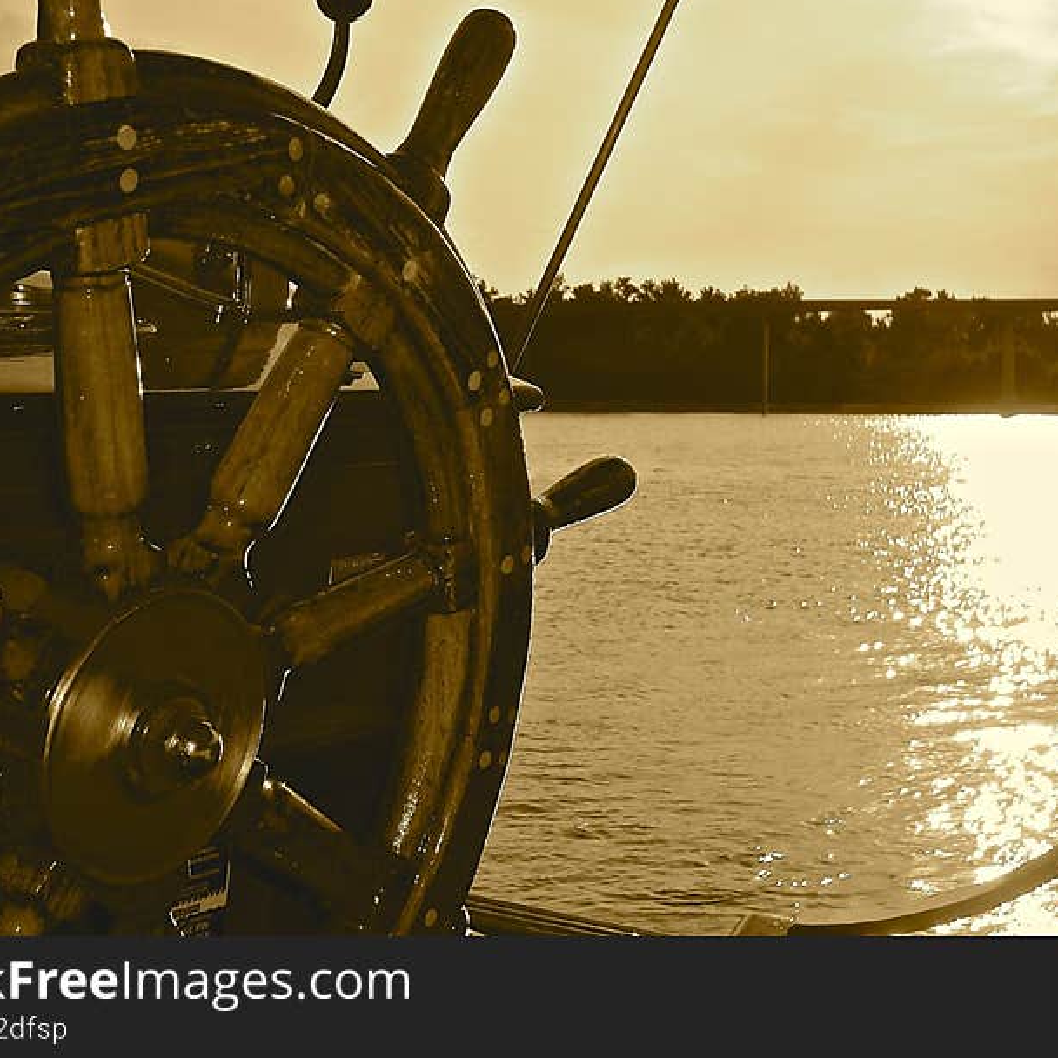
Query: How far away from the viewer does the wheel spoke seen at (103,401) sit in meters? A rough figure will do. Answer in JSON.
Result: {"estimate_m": 1.9}
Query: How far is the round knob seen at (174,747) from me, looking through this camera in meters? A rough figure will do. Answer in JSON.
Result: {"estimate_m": 1.9}
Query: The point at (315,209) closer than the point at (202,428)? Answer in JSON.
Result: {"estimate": true}
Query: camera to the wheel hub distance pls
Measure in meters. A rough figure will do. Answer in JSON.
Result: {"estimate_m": 1.9}
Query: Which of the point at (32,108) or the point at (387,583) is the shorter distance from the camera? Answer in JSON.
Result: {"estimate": "point at (32,108)"}
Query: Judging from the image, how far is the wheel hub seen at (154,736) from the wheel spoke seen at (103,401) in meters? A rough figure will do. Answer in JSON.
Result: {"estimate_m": 0.2}
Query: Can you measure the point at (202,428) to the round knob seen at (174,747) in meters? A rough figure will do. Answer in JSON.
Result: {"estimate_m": 0.4}
